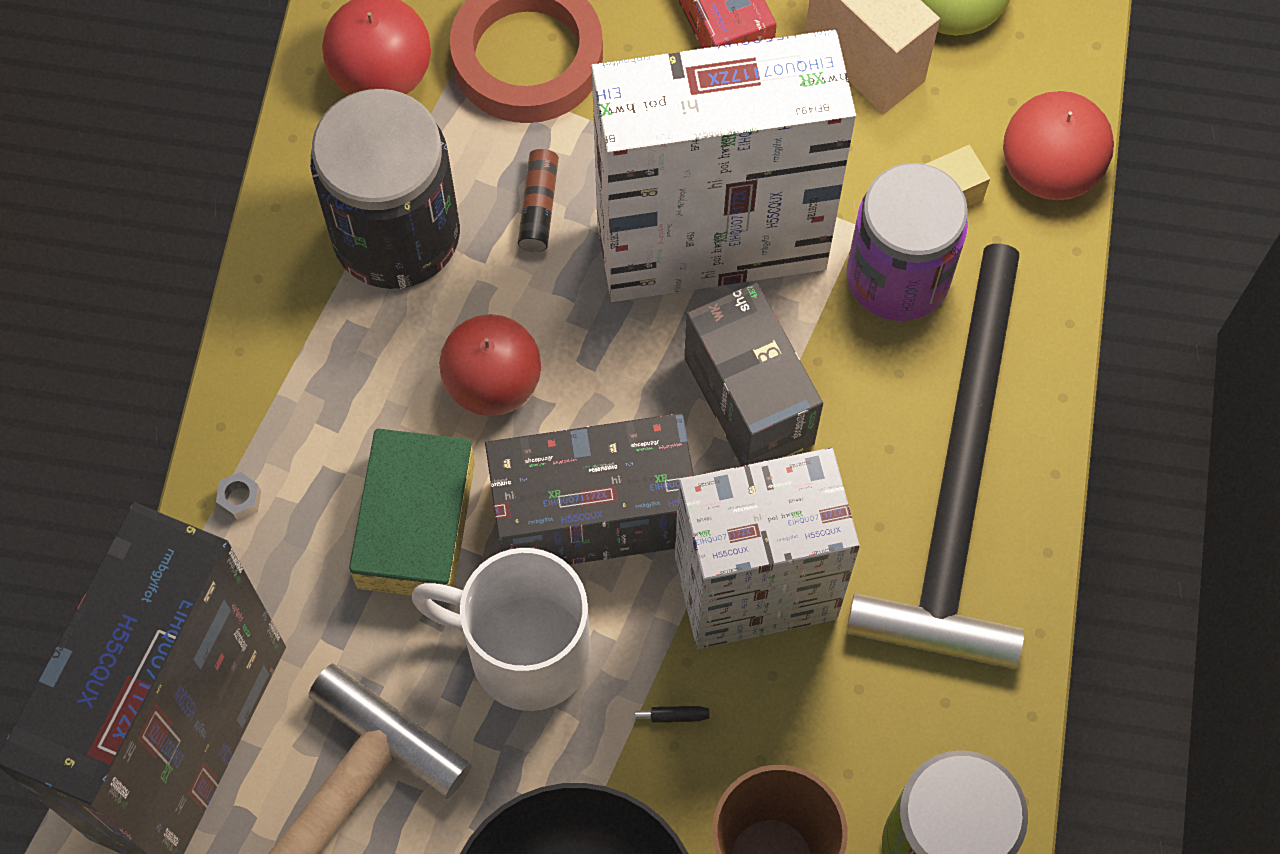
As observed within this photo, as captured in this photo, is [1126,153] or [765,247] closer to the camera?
[765,247]

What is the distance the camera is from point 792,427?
139.5 cm

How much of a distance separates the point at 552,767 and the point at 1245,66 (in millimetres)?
1537

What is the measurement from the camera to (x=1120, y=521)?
2.333m

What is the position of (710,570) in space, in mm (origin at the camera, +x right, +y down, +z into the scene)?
(41, 83, 1259)

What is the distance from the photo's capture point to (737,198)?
137.4 centimetres

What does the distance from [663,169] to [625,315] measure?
0.603 feet

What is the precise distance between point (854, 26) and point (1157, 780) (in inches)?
41.41

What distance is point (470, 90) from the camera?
153.0cm

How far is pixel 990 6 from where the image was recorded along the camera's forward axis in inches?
59.69

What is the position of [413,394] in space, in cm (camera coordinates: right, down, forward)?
(-15.3, -2.2, 146.3)

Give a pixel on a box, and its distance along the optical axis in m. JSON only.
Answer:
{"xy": [147, 689], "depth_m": 1.164}

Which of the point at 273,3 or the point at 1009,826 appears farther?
the point at 273,3

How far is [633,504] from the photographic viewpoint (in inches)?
53.38

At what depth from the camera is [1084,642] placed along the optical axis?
2.283 m

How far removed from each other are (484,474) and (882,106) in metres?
0.389

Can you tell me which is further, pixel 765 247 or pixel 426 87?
pixel 426 87

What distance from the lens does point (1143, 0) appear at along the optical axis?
257.3 centimetres

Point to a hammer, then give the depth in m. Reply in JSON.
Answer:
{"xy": [367, 759], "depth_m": 1.346}
